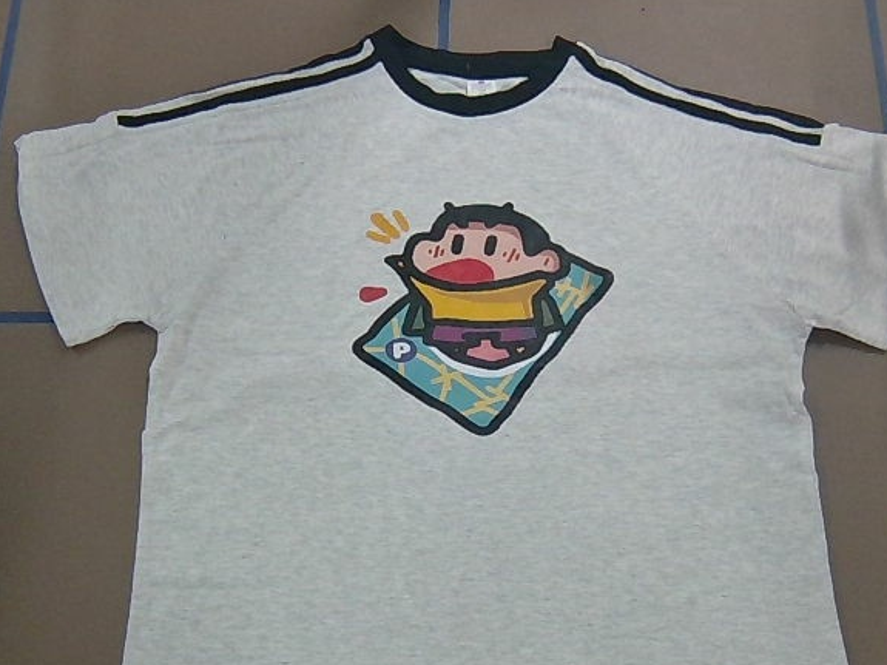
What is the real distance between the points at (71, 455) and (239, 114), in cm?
34.4
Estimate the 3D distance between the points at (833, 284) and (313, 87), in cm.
48.9
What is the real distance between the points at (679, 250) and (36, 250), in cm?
54.7
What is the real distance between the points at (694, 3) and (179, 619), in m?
0.731
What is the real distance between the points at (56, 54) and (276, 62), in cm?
19.9
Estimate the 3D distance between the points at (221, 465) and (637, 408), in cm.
33.4
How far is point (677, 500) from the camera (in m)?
0.843
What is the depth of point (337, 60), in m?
0.983
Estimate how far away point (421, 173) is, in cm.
94.4
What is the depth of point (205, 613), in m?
0.807
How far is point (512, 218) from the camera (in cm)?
93.3
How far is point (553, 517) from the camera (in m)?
0.835
